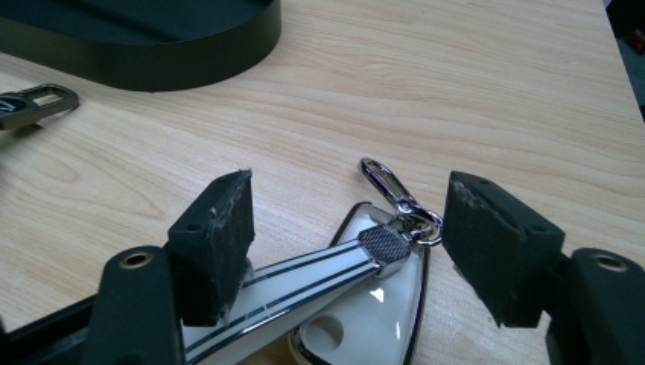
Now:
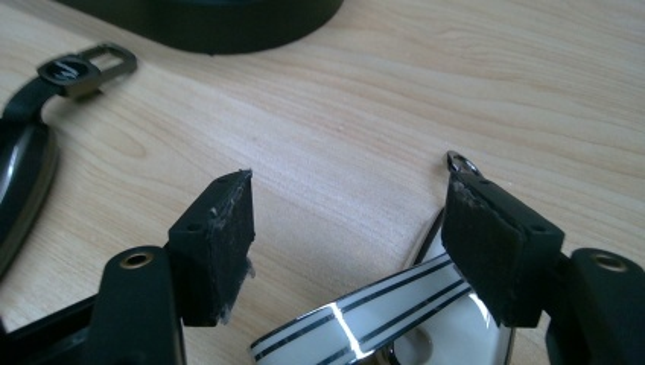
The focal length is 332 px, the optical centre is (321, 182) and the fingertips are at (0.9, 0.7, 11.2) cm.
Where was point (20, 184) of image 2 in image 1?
out of view
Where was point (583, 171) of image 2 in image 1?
[491, 171]
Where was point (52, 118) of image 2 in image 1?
out of view
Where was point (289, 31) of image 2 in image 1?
[227, 68]
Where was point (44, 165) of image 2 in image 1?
out of view
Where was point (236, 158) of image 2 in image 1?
[167, 178]
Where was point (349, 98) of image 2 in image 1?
[277, 121]
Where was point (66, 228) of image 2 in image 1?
out of view
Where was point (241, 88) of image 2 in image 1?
[177, 118]
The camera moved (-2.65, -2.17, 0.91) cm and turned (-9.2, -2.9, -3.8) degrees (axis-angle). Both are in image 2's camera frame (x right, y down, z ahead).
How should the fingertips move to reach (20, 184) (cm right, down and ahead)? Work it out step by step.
Match in image 1: out of view, so can't triangulate
Depth by eye: about 12.6 cm
Right of the camera: about -11.6 cm
Down from the camera: about 0.1 cm
Offset = (right, down, depth) - fingertips = (-11.6, 0.1, 12.6) - (0.9, 0.7, 11.2) = (-12.5, -0.6, 1.4) cm
Between the fingers? no
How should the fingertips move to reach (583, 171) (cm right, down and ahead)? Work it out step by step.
Match in image 1: (491, 171)
Lens distortion: small
With the camera's turn undone = (491, 171) rotated by (9.2, 2.9, 3.8) degrees = (518, 128)
Disparity in x = 518 - 583 = -65 px
Pixels from centre = 518 - 321 = 197 px
Depth = (focal length * move right - pixels from centre * move ahead) / disparity = (332 * (-2.65) - 197 * 0.91) / (-65) = (-879.8 - 179.27) / (-65) = -1059.07 / (-65) = 16.3 cm
Right of the camera = (x - centre x) * depth / focal length = (583 - 321) * 16.3 / 332 = 12.9 cm
Down from the camera = (y - centre y) * depth / focal length = (171 - 182) * 16.3 / 332 = -0.5 cm
Offset = (right, down, depth) - fingertips = (12.9, -0.5, 16.3) - (0.9, 0.7, 11.2) = (12.0, -1.2, 5.1) cm
Between the fingers? no
